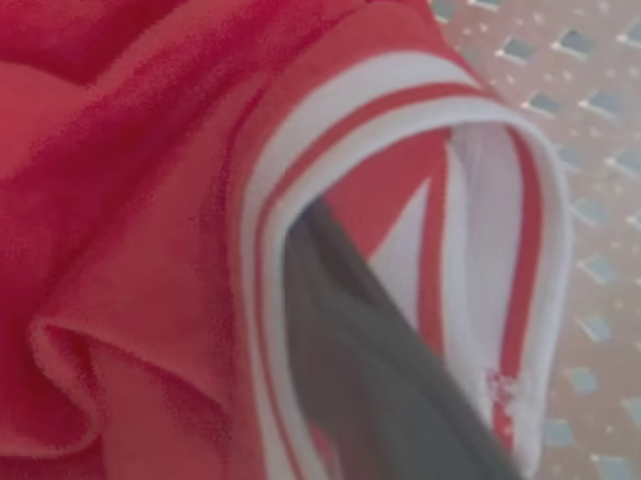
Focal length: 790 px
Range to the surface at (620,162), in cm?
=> 17.6 centimetres.
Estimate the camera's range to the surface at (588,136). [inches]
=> 7.1 inches.
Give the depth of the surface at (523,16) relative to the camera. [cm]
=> 17.6 centimetres.
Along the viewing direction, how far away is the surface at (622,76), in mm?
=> 165 millimetres.
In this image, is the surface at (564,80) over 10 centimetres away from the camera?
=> Yes.
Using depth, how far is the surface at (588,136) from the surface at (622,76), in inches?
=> 0.7 inches.
